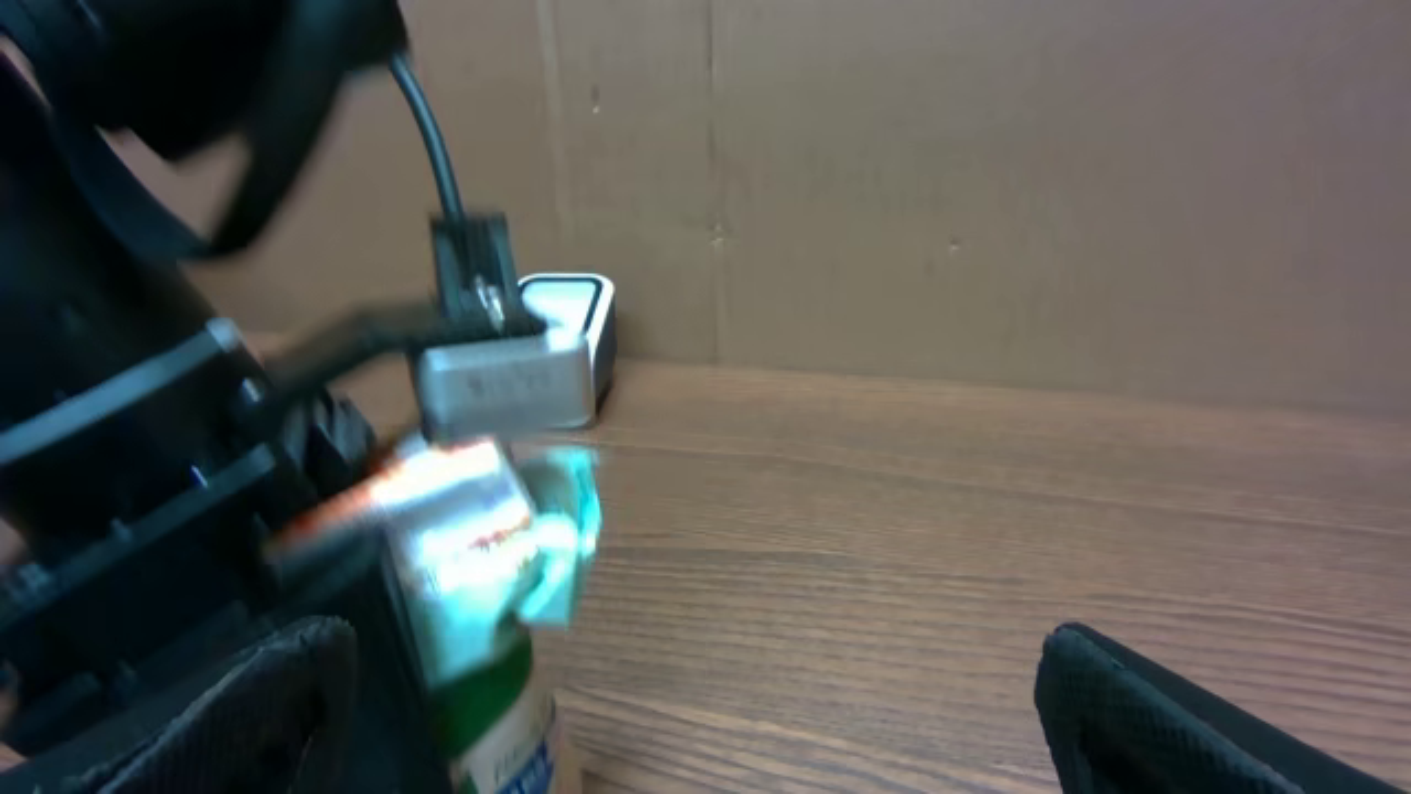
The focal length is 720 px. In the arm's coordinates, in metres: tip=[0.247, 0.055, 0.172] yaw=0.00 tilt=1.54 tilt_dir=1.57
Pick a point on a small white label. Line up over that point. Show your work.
Small white label: at (516, 762)
Where the gripper would land: below the image
Offset right in the image ≈ -0.055 m
Offset up in the image ≈ 0.064 m
Image right, in the arm's axes = (cos(yaw), sin(yaw)) = (cos(0.00), sin(0.00)) = (1.000, 0.000)
Image up, in the arm's axes = (-sin(yaw), cos(yaw)) = (0.000, 1.000)
Move = offset right · image right + offset up · image up = -0.055 · (1.000, 0.000) + 0.064 · (0.000, 1.000) = (-0.055, 0.064) m
New position = tip + move = (0.247, 0.055) + (-0.055, 0.064) = (0.192, 0.119) m
Length of the move = √((-0.055)² + 0.064²) = 0.084 m
Lined up before the move (within 0.02 m)? 0.084 ≥ 0.02, so no
